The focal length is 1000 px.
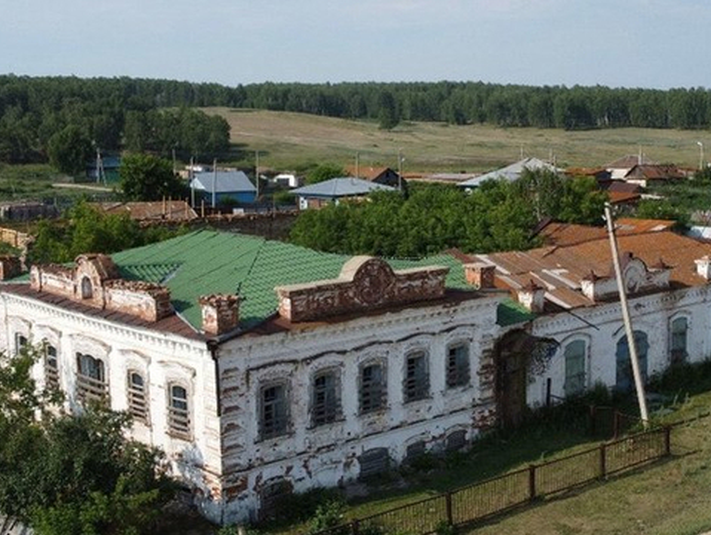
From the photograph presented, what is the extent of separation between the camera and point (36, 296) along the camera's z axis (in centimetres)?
2157

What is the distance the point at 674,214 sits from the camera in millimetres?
55192

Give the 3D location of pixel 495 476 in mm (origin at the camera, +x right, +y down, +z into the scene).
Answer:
(2744, 4101, 19764)

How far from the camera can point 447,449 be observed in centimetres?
2114

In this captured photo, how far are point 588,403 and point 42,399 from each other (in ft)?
40.9

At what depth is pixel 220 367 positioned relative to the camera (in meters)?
17.3

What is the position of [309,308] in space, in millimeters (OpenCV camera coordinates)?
(-844, 749, 18424)

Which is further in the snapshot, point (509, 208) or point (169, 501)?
point (509, 208)

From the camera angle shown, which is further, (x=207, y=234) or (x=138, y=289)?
(x=207, y=234)

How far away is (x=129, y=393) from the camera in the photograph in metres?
19.3

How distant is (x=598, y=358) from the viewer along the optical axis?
80.9ft

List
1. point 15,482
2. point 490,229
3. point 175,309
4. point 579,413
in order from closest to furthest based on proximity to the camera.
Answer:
point 15,482 < point 175,309 < point 579,413 < point 490,229

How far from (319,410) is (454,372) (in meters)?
3.49

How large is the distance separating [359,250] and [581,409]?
15297 mm

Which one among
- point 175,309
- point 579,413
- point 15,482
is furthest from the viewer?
point 579,413

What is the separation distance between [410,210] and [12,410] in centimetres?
2319

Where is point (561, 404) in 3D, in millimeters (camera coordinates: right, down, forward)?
(4821, 3208, 23482)

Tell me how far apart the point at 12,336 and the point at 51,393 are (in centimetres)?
406

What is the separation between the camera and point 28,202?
241 ft

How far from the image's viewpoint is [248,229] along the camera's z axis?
2070 inches

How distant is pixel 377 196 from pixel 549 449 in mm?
27530

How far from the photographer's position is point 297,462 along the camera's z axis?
18.7m

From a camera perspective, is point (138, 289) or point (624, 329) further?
point (624, 329)
